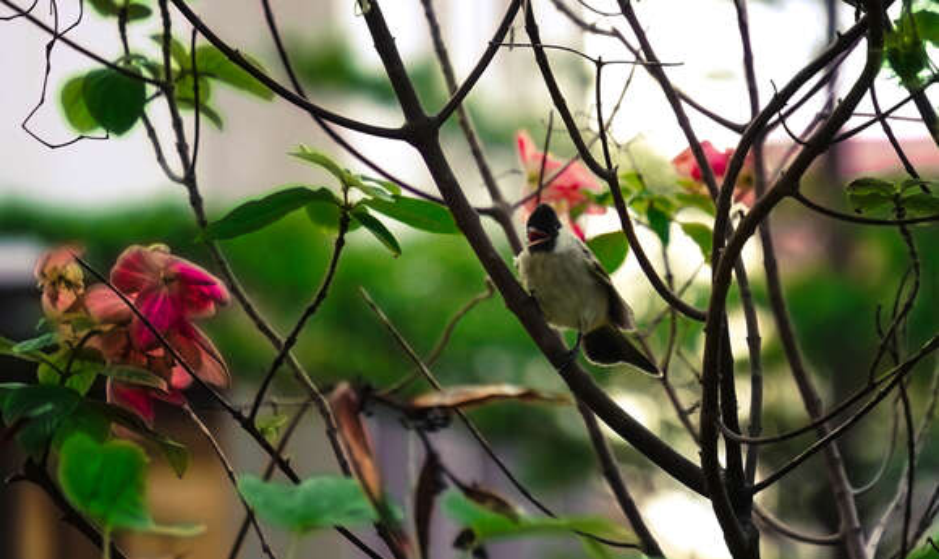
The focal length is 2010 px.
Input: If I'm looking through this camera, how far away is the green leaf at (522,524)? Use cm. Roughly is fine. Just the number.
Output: 136
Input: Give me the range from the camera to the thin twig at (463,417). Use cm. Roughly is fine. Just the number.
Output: 182
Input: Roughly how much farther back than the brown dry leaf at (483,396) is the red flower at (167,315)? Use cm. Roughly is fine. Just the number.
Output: 30
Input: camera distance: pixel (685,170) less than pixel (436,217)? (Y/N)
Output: N
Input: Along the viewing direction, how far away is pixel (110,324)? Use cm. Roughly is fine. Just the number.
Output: 188
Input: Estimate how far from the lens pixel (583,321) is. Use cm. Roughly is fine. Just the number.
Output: 267
